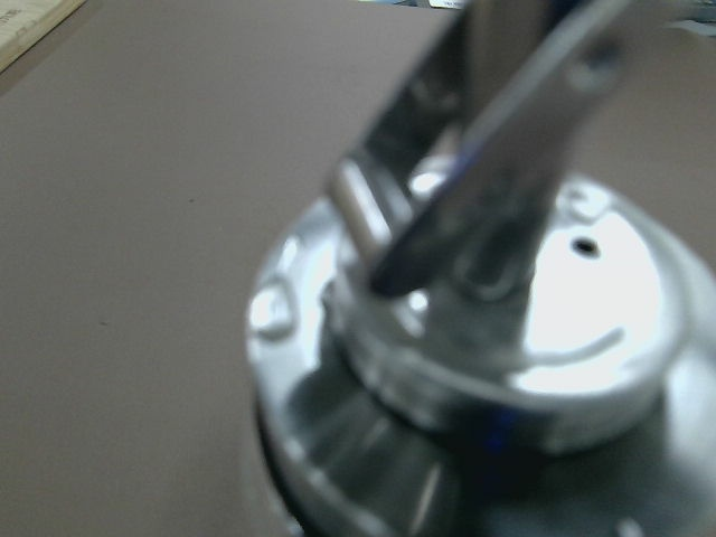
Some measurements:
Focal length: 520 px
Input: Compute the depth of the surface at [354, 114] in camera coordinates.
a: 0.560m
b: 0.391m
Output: b
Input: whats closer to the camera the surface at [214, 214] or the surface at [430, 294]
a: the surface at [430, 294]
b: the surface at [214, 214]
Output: a
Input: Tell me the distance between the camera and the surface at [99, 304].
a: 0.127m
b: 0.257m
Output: b
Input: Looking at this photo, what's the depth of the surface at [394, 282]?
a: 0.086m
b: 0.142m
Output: b
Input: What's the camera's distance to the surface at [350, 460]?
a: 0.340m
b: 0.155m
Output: b
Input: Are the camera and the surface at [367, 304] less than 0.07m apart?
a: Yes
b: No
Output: b
